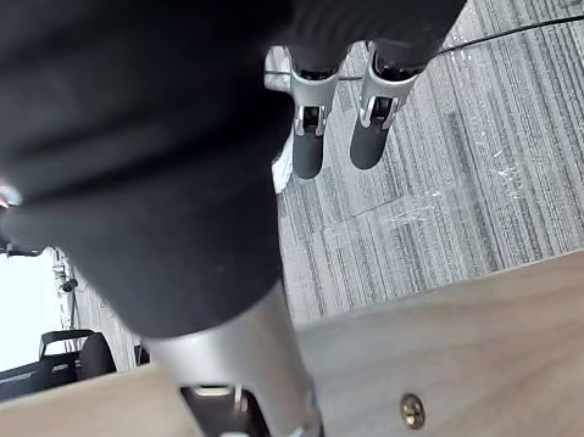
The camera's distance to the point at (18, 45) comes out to 4.1 cm.
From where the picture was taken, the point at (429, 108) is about 76.1 cm away.
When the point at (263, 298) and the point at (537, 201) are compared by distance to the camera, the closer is the point at (263, 298).
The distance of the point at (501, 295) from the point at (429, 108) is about 69.6 cm.
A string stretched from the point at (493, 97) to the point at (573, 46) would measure 11.9 cm.
